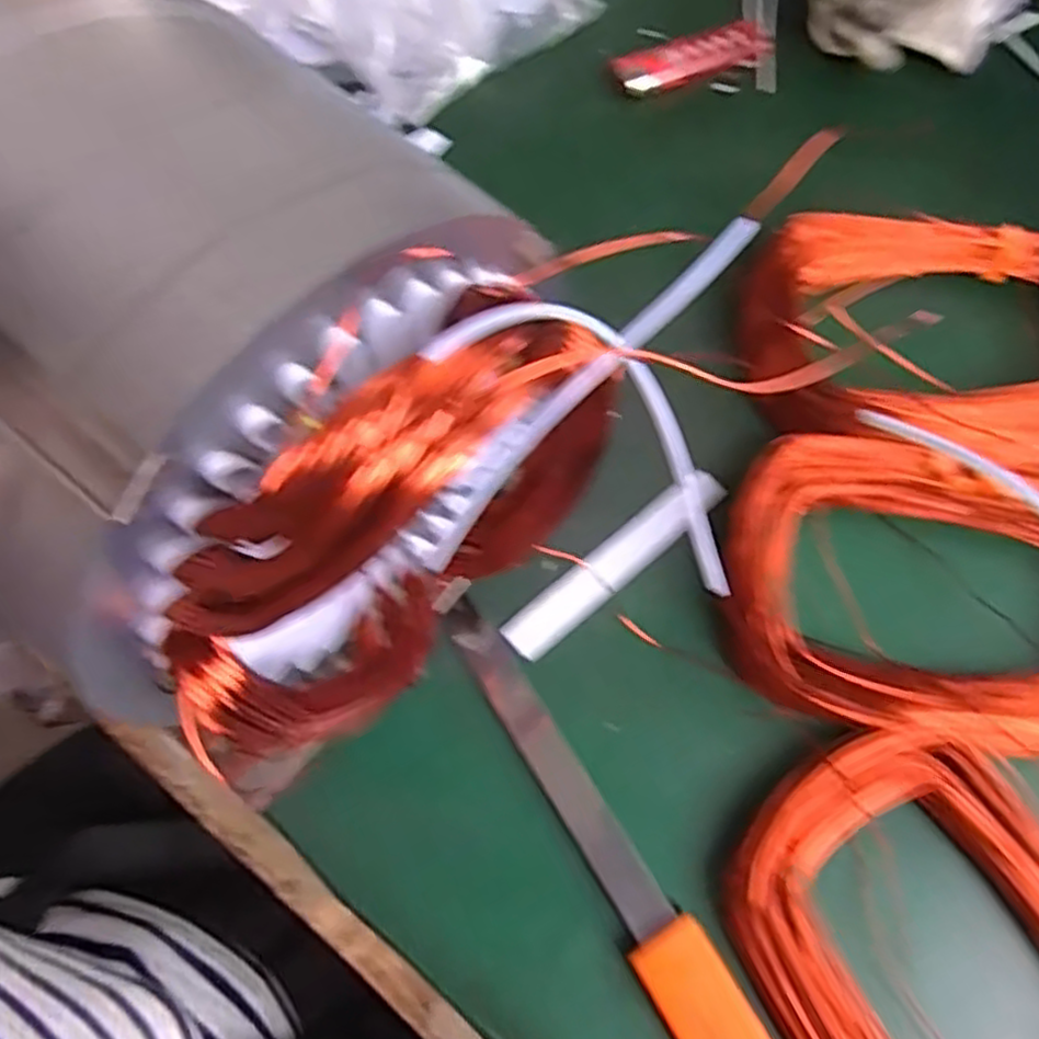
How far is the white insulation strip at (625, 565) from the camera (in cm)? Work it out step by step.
Opposite edges: (523, 658), (724, 492)
Real size ~ 10.8 cm
Size in pixels = sqrt((724 - 523)**2 + (658 - 492)**2) = 261 px
Focal length ~ 790 px
Depth = focal length * real size / size in pixels = 790 * 10.8 / 261 = 32.7 cm
